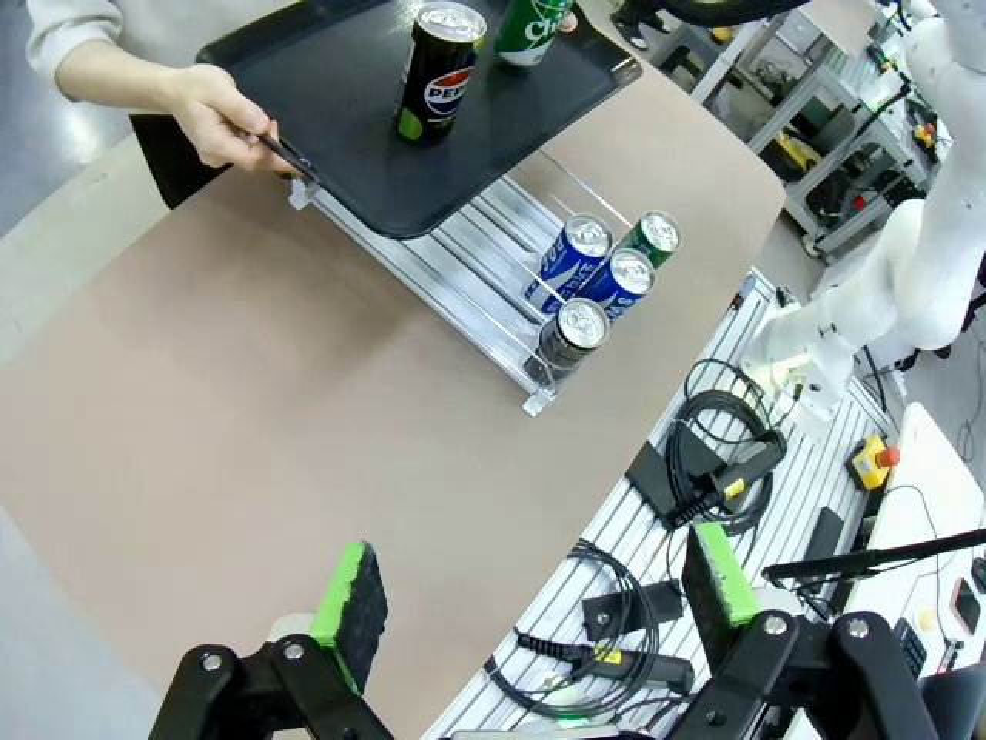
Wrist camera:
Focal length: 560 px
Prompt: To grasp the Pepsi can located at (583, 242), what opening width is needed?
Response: 4.8 cm

